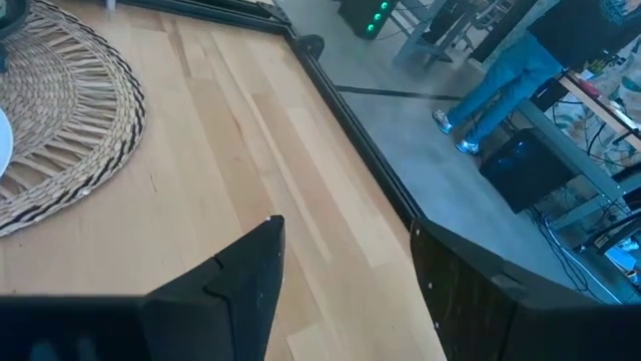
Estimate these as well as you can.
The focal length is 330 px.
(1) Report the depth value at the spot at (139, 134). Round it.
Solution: 14 in.
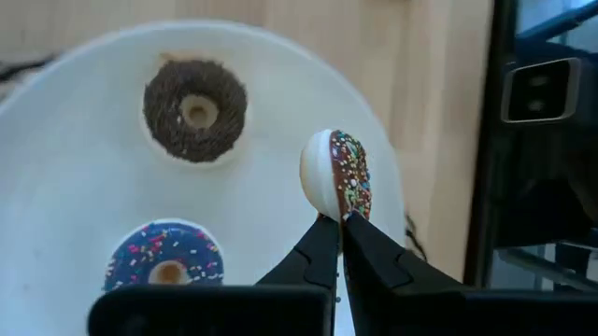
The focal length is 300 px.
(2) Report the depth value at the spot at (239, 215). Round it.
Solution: 6 in.
